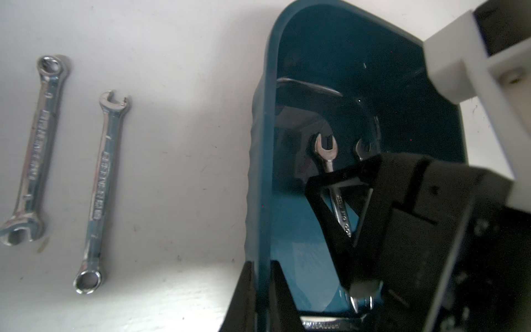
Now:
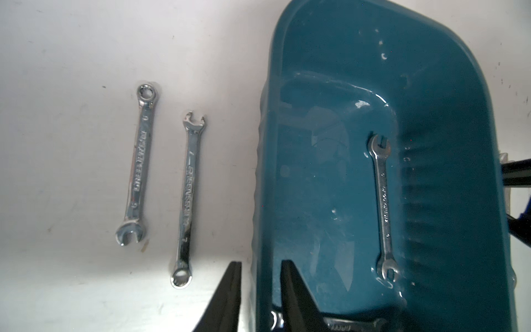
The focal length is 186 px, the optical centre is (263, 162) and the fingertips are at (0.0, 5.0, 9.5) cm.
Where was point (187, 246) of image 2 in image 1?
[99, 244]
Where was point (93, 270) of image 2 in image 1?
out of view
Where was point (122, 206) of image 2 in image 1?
[12, 198]
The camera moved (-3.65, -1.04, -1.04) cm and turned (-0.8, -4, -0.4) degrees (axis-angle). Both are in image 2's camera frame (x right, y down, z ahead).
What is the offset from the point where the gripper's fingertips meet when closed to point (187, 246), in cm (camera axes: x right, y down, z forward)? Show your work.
Same point in image 1: (99, 244)
Lens distortion: small
Corrected for the turn = (99, 244) rotated by (0.8, 4, 0.4) degrees = (121, 235)
Parallax in x = 121 − 187 = -66 px
Pixels from centre = 121 − 263 = -142 px
Depth = (focal length × move right − pixels from centre × move ahead) ÷ parallax = (186 × (-3.65) − (-142) × (-1.04)) ÷ (-66) = (-678.9 − 147.68) ÷ (-66) = -826.58 ÷ (-66) = 12.5 cm
Right of the camera ≈ -5.1 cm
Down from the camera ≈ 5.3 cm
From the fingertips = (right, down, depth) − fingertips = (-5.1, 5.3, 12.5) − (0.0, 5.0, 9.5) = (-5.1, 0.3, 3.0) cm
Between the fingers? no
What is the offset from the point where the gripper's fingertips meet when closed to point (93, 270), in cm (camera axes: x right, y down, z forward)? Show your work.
Same point in image 1: out of view, so can't triangulate
Depth ≈ 11.1 cm
Right of the camera ≈ -10.2 cm
Down from the camera ≈ 6.1 cm
From the fingertips = (right, down, depth) − fingertips = (-10.2, 6.1, 11.1) − (0.0, 5.0, 9.5) = (-10.2, 1.1, 1.6) cm
Between the fingers? no
